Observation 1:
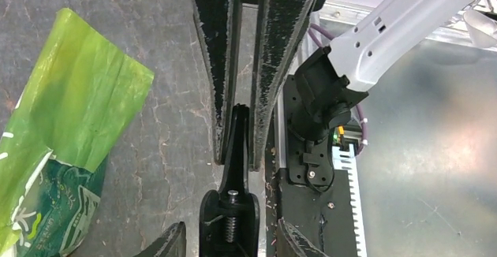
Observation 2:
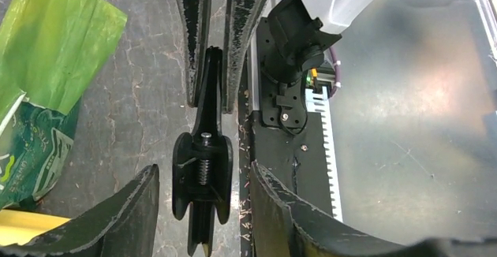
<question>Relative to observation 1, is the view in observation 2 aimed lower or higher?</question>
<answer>Lower</answer>
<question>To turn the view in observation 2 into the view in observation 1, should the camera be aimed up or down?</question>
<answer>Up</answer>
